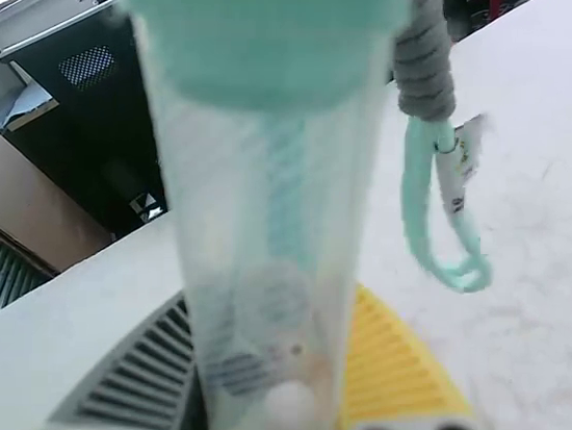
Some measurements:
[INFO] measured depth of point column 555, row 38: 44.0cm
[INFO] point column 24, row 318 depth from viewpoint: 49.1cm
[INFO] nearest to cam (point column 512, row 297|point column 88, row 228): Point column 512, row 297
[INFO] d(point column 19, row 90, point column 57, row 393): 161.4cm
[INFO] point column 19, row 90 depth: 166.1cm
